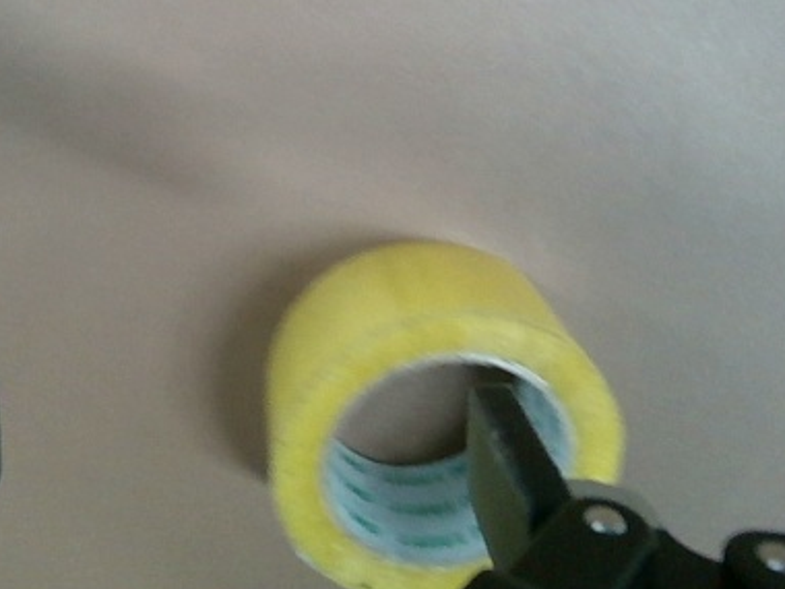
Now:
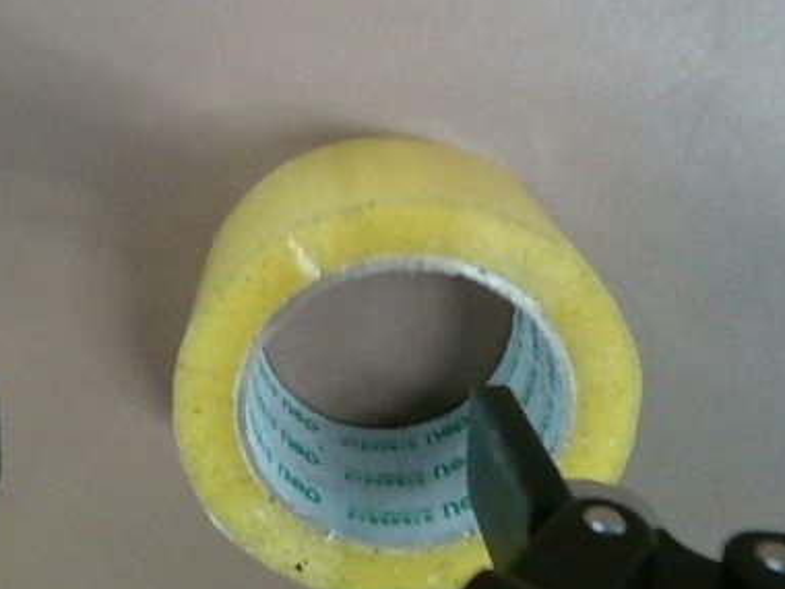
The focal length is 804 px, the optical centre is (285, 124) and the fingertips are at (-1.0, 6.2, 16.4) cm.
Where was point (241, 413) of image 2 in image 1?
[322, 472]
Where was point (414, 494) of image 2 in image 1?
[447, 521]
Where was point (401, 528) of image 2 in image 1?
[442, 549]
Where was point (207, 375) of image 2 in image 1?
[298, 446]
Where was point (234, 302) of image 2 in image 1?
[321, 393]
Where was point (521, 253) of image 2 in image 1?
[535, 347]
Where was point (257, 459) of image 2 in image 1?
[332, 506]
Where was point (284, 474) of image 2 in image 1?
[349, 513]
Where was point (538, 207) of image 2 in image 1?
[541, 301]
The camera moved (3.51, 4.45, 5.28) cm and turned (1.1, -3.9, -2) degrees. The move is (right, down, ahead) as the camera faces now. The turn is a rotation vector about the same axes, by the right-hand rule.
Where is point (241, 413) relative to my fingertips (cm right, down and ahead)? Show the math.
Same point in image 1: (322, 472)
Lens distortion: small
With the camera's turn undone = (322, 472) rotated by (-1.1, 3.9, 2) degrees = (365, 494)
Disparity in x = 365 - 241 = 124 px
Pixels from centre = 365 - 285 = 80 px
Depth = (focal length · move right - pixels from centre · move ahead) / disparity = (804 · 3.51 - 80 · 5.28) / 124 = (2822.04 - 422.4) / 124 = 2399.64 / 124 = 19.4 cm
Right of the camera = (x - centre x) · depth / focal length = (241 - 285) · 19.4 / 804 = -1.1 cm
Down from the camera = (y - centre y) · depth / focal length = (413 - 124) · 19.4 / 804 = 7.0 cm
From the fingertips = (right, down, depth) - fingertips = (-1.1, 7.0, 19.4) - (-1.0, 6.2, 16.4) = (-0.1, 0.8, 3.0) cm
Would the fingertips close on that exact spot? no
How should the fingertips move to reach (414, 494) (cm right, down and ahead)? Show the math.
Same point in image 1: (447, 521)
Lens distortion: small
With the camera's turn undone = (447, 521) rotated by (-1.1, 3.9, 2) degrees = (492, 553)
Disparity in x = 492 - 414 = 78 px
Pixels from centre = 492 - 285 = 207 px
Depth = (focal length · move right - pixels from centre · move ahead) / disparity = (804 · 3.51 - 207 · 5.28) / 78 = (2822.04 - 1092.96) / 78 = 1729.08 / 78 = 22.2 cm
Right of the camera = (x - centre x) · depth / focal length = (414 - 285) · 22.2 / 804 = 3.6 cm
Down from the camera = (y - centre y) · depth / focal length = (494 - 124) · 22.2 / 804 = 10.2 cm
From the fingertips = (right, down, depth) - fingertips = (3.6, 10.2, 22.2) - (-1.0, 6.2, 16.4) = (4.6, 4.0, 5.8) cm
Would the fingertips close on that exact spot? no
